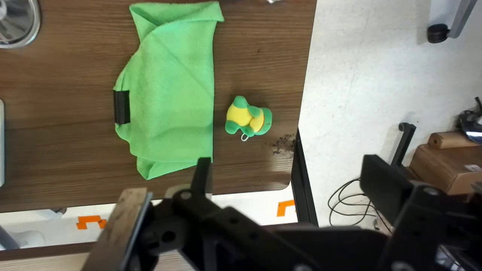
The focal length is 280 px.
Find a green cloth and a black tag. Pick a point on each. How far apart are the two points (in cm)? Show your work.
Green cloth: at (173, 97), depth ≈ 35.8 cm
Black tag: at (121, 107), depth ≈ 36.6 cm
Offset in the image plane ≈ 7.1 cm
Depth offset = 36.6 - 35.8 = 0.8 cm
Total distance = √(offset in the image plane² + depth offset²) = √(7.1² + 0.8²) = 7.1 cm
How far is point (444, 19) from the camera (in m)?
1.114
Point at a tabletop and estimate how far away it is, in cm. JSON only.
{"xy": [263, 48], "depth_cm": 35.6}
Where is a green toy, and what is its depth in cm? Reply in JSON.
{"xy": [249, 117], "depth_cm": 37.9}
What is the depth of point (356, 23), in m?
1.086
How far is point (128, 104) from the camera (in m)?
0.369
